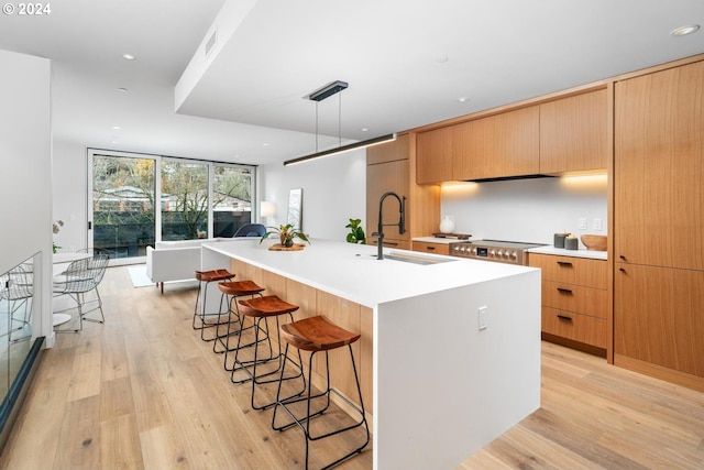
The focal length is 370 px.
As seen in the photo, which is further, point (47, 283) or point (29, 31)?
point (47, 283)

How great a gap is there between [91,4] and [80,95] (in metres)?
2.28

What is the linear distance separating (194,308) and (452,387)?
3729 millimetres

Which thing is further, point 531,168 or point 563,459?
point 531,168

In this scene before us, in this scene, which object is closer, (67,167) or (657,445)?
(657,445)

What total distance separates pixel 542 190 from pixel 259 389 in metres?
3.42

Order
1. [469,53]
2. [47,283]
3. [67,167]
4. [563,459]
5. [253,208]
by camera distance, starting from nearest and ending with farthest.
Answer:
[563,459] < [469,53] < [47,283] < [67,167] < [253,208]

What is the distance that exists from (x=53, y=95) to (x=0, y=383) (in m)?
3.46

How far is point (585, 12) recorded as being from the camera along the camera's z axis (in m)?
2.02

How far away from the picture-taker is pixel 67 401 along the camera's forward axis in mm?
2398

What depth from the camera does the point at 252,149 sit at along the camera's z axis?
24.8 feet

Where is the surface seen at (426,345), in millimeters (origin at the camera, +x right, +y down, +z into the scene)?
(330, 489, 1639)

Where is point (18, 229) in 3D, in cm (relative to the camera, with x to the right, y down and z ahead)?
(-221, -4, 244)

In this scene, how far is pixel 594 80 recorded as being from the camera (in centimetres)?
304

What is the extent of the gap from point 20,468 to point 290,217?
7183 millimetres

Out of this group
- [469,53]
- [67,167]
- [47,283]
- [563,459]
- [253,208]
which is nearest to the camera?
[563,459]

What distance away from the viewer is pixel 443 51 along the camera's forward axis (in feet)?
8.18

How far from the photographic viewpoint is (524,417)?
2209mm

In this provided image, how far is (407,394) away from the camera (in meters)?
1.58

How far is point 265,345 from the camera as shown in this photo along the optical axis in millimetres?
3412

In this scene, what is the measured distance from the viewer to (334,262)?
8.39ft

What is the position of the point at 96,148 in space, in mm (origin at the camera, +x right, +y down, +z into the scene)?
(-5220, -1774, 7527)

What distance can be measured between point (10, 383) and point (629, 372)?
4284 mm
